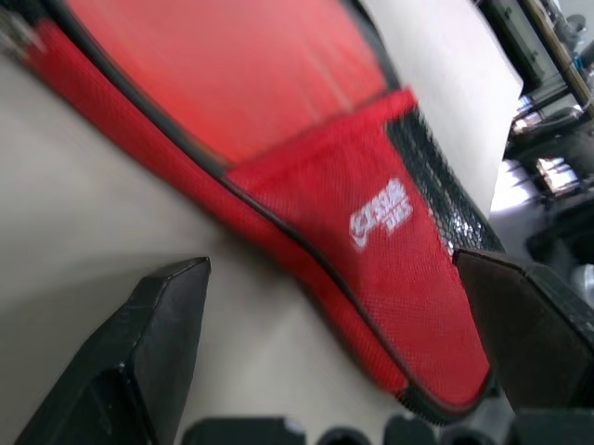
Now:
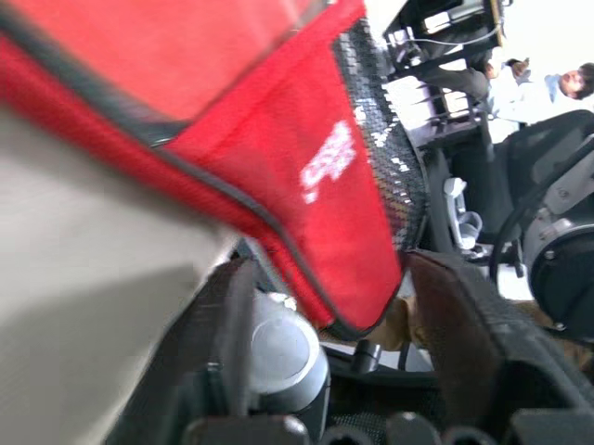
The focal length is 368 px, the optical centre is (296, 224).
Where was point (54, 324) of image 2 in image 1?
out of view
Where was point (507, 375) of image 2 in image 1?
on the gripper
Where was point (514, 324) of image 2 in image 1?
on the gripper
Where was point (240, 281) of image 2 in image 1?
on the gripper
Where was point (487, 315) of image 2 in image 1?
on the gripper
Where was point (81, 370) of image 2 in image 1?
out of view
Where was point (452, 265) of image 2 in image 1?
on the gripper
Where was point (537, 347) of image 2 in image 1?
on the gripper
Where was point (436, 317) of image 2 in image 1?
on the gripper
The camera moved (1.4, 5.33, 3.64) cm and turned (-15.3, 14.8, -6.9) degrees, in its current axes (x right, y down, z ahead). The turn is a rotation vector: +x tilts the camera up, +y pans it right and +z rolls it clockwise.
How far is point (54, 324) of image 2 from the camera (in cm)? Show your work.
Same point in image 1: out of view, so can't triangulate
Estimated depth ≈ 8.3 cm
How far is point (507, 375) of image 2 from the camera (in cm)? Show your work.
Same point in image 1: it moves with the camera, so can't triangulate
Estimated depth ≈ 6.1 cm
